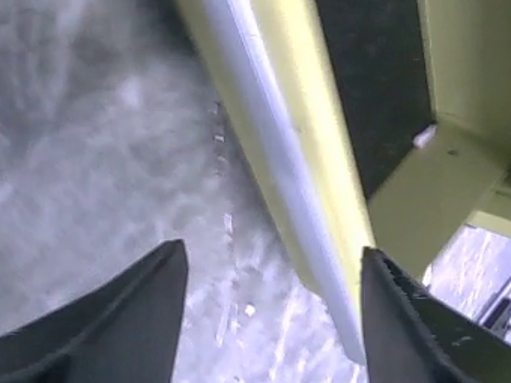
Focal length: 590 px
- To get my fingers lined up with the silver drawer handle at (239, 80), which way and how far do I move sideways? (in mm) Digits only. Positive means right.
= -11
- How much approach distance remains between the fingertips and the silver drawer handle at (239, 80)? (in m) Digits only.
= 0.048
